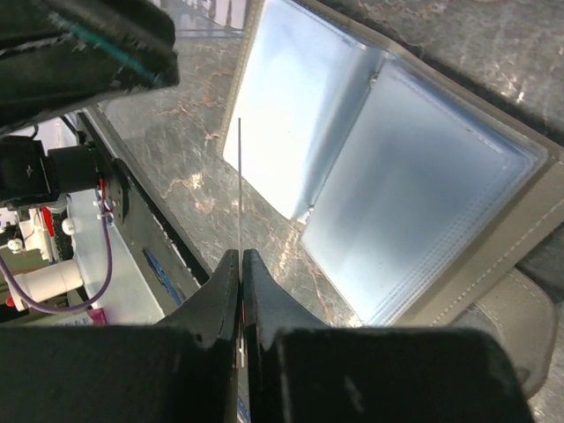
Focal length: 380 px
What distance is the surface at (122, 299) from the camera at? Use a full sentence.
In camera coordinates, the surface at (122, 299) has a depth of 61.0 cm.
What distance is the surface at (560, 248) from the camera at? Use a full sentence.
In camera coordinates, the surface at (560, 248) has a depth of 12.4 cm.
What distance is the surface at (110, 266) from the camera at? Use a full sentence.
In camera coordinates, the surface at (110, 266) has a depth of 57.5 cm.
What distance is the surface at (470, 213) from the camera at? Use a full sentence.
In camera coordinates, the surface at (470, 213) has a depth of 12.6 cm.
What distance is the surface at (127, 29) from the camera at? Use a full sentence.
In camera coordinates, the surface at (127, 29) has a depth of 11.5 cm.
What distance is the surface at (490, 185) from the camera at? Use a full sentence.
In camera coordinates, the surface at (490, 185) has a depth of 12.0 cm.
